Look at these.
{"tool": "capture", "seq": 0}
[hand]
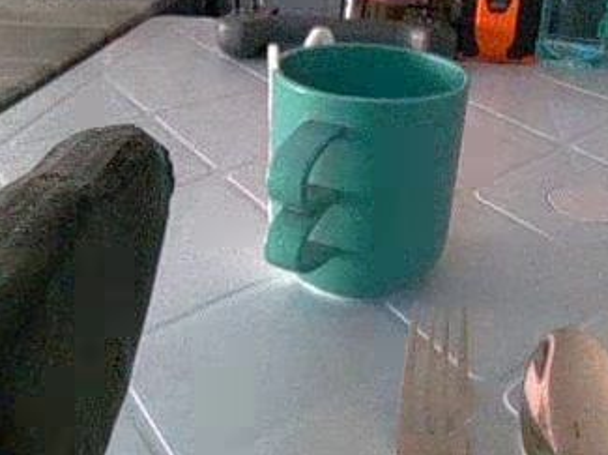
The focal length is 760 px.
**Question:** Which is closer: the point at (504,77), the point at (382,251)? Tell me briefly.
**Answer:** The point at (382,251) is in front.

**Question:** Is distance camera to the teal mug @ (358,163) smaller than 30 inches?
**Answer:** Yes.

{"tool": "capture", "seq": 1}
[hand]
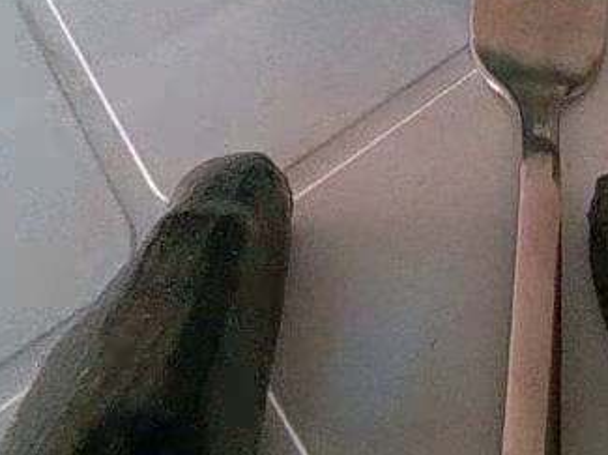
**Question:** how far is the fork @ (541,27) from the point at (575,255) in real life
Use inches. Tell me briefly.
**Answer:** About 1.6 inches apart.

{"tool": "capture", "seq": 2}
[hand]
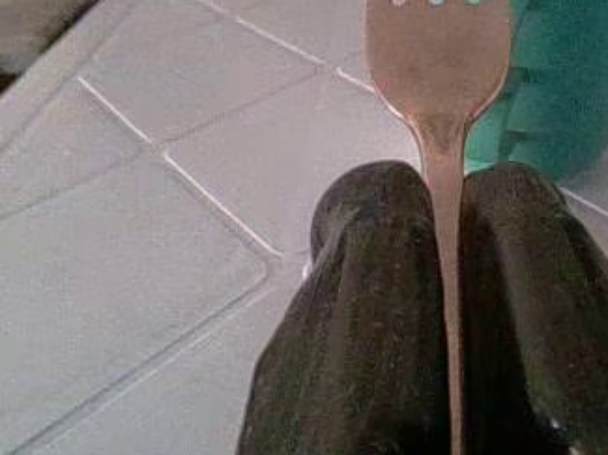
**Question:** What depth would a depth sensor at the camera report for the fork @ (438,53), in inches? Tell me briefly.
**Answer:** That's 4.4 inches.

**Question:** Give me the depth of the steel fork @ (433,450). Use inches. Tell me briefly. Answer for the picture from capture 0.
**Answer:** That's 9.6 inches.

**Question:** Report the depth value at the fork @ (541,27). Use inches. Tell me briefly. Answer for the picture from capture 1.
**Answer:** The fork @ (541,27) sits about 4.8 inches away.

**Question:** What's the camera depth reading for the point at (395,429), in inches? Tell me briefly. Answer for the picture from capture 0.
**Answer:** Roughly 9.9 inches from the viewpoint.

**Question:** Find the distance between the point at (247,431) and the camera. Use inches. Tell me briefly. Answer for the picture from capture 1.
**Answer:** It's about 3.3 inches away.

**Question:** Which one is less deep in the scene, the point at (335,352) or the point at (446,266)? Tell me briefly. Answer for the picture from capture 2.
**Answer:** That's the point at (335,352).

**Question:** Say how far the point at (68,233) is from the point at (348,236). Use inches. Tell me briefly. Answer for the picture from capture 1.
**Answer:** 1.6 inches

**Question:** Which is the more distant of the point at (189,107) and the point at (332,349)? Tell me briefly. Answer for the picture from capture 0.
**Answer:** The point at (189,107) is deeper.

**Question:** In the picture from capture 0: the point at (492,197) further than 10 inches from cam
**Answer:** Yes.

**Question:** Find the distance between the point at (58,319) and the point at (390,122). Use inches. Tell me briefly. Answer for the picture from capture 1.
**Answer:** approx 2.2 inches

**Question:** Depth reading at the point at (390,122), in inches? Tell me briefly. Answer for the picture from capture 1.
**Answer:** About 4.6 inches from the camera.

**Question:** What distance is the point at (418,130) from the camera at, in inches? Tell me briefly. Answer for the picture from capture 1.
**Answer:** 4.6 inches, roughly.

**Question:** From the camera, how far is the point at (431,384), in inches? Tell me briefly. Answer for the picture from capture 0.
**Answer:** I'd estimate 10.7 inches.

